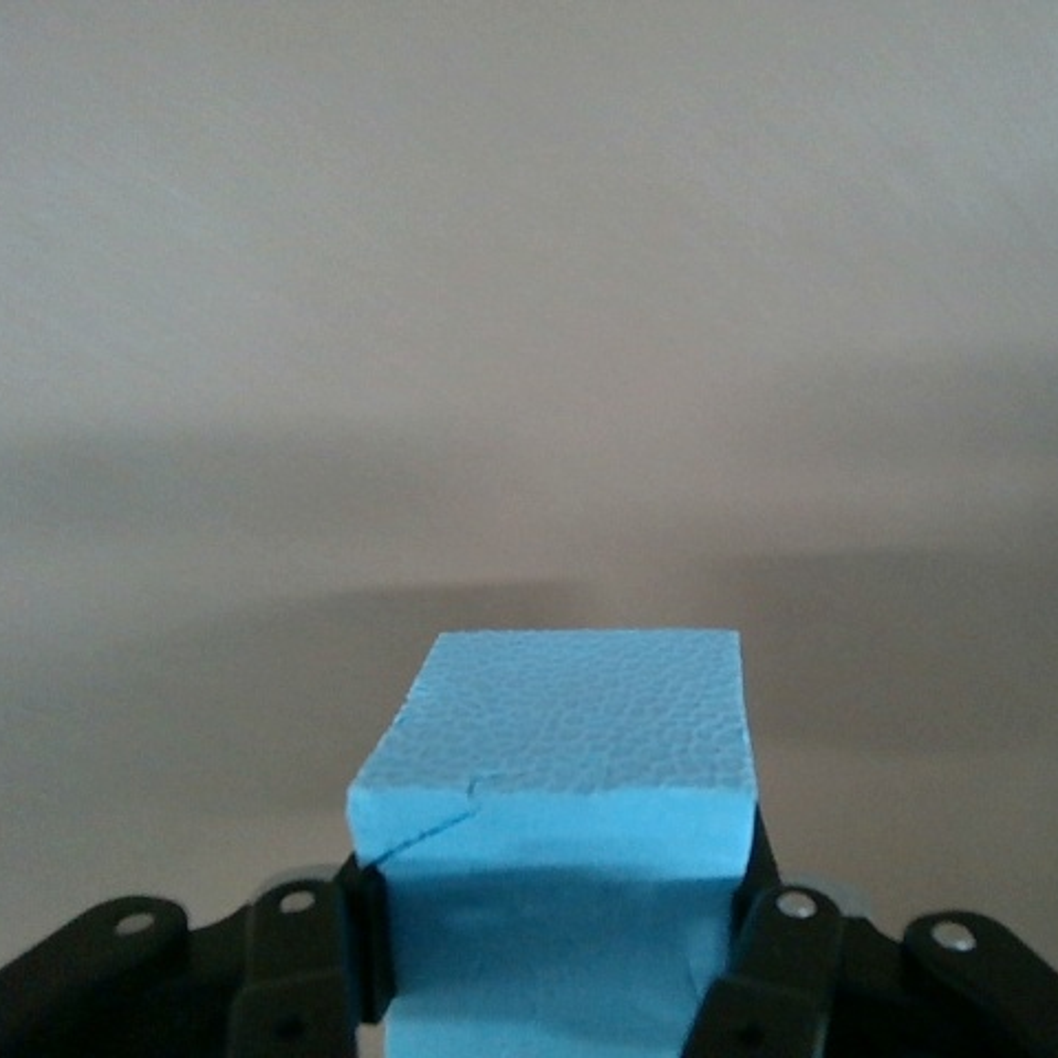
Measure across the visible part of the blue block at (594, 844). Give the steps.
Real size ≈ 5.6 cm
Endpoints: (355, 844), (750, 844)
Size in pixels = 750 − 355 = 395 px
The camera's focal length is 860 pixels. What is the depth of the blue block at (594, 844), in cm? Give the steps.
Distance from the camera = focal length × real size / size in pixels = 860 × 5.6 / 395 = 12.2 cm
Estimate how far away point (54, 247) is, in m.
0.237
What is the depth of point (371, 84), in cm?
23.0
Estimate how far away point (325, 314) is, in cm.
24.5
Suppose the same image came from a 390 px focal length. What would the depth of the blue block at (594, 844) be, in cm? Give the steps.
Distance from the camera = focal length × real size / size in pixels = 390 × 5.6 / 395 = 5.5 cm
